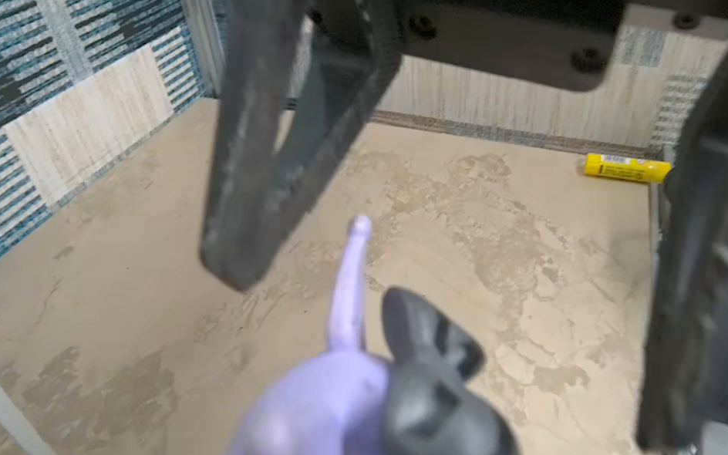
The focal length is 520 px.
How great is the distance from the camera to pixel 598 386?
17.08 inches

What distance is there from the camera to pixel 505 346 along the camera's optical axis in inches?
18.61

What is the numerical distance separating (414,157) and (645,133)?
0.32 metres

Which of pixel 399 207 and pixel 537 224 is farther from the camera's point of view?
pixel 399 207

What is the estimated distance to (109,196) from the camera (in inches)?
27.63

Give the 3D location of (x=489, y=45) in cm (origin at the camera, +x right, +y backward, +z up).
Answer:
(3.0, -12.2, 4.0)

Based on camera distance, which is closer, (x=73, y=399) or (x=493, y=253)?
(x=73, y=399)

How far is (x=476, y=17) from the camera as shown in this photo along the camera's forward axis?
0.12 metres

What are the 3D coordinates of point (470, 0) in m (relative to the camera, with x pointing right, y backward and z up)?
(0.024, -0.115, 0.047)

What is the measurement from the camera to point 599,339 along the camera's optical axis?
1.542 ft

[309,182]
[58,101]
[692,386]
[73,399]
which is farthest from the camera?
[58,101]

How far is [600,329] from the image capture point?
478 millimetres

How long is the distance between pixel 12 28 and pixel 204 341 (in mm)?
430

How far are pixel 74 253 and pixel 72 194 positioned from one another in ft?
0.48

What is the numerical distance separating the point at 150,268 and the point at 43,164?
23.5cm

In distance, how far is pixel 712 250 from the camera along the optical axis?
6.0 cm

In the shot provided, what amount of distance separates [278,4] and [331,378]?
2.10 inches

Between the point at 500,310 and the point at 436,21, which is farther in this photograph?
the point at 500,310

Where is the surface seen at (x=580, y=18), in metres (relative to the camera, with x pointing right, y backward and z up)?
(0.045, -0.108, 0.041)

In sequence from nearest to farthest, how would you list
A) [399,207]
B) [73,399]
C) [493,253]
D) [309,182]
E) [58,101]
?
[309,182], [73,399], [493,253], [399,207], [58,101]

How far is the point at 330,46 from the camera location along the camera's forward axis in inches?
4.84

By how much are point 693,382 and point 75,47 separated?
806 mm

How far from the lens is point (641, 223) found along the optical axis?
1.918ft
